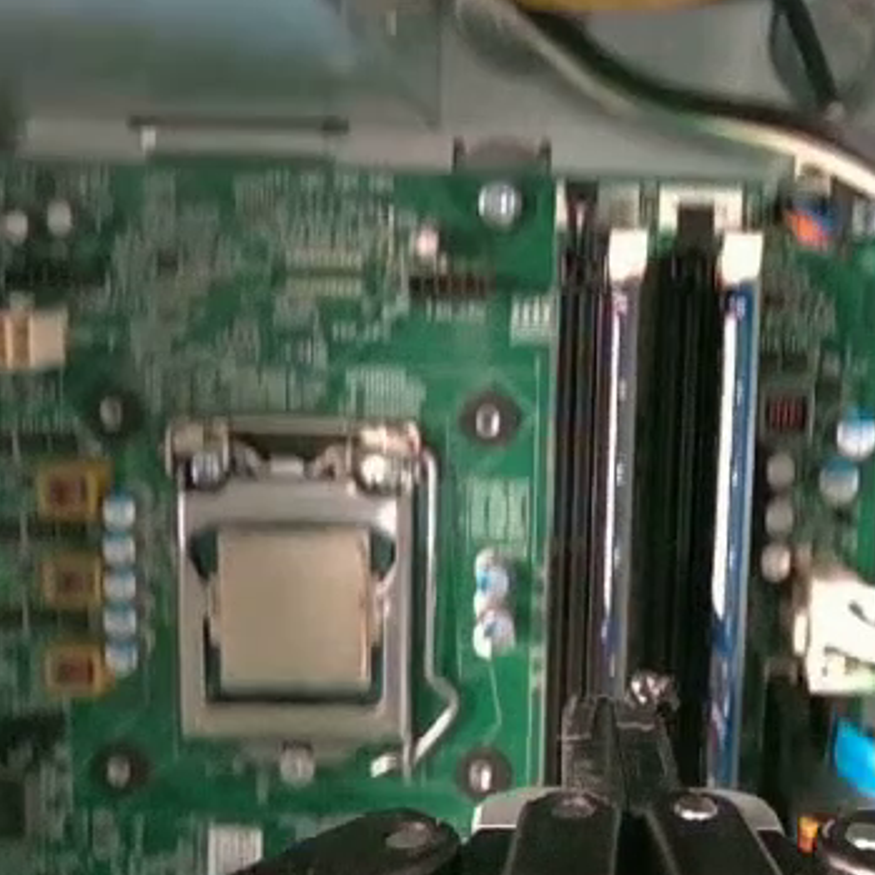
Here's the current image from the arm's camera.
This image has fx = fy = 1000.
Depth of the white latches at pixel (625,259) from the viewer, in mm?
182

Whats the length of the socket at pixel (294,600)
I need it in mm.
67

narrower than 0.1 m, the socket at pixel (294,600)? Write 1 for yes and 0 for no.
1

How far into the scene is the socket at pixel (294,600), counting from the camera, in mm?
197

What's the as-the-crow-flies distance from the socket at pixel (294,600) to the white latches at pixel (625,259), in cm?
9.4

